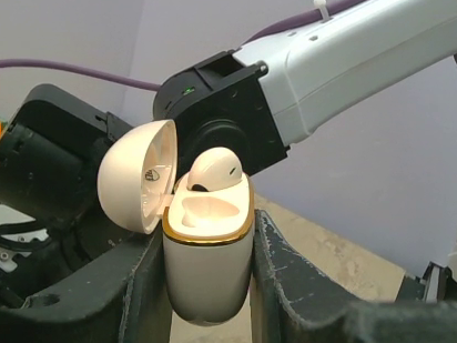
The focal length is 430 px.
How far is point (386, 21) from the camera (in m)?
0.25
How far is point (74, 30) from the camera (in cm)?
82.6
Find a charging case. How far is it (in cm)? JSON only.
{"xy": [209, 225], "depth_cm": 10.4}
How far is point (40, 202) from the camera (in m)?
0.23
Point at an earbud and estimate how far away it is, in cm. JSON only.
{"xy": [215, 170], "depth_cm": 12.3}
